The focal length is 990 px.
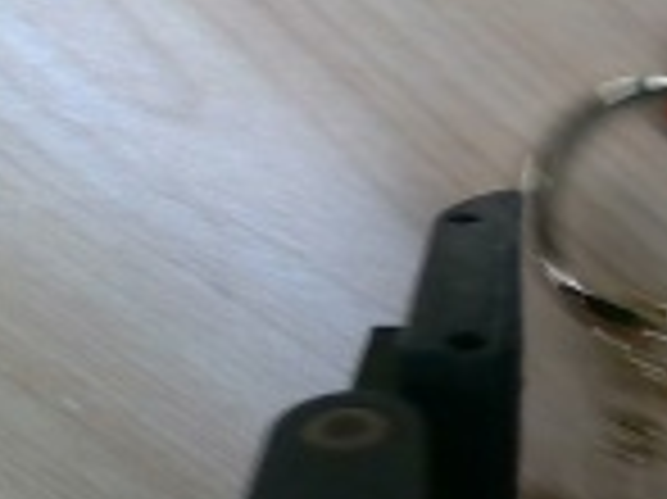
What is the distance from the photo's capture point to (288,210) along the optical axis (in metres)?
0.123

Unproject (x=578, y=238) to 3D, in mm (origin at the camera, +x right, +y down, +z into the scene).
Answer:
(30, -1, 117)

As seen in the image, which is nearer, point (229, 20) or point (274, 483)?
point (274, 483)

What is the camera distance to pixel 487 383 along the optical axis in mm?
73

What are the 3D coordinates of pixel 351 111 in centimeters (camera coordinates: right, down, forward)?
(0.3, -1.6, 11.9)

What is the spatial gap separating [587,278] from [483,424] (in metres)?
0.050

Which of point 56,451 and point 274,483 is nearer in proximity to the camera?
point 274,483

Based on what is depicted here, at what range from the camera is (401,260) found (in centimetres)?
12.2

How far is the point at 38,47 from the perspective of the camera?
0.125m

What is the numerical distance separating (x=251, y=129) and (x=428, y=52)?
0.91 inches

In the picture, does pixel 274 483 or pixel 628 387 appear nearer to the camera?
pixel 274 483

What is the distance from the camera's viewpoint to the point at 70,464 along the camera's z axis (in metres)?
0.136

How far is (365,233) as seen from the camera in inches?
4.81

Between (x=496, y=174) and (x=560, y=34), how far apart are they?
0.018 meters

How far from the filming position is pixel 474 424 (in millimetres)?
74

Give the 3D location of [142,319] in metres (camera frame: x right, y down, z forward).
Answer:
(-0.023, 0.009, 0.130)

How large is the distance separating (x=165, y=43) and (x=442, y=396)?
0.065 m

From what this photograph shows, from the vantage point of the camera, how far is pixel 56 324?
0.434 ft

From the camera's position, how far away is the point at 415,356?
0.242ft
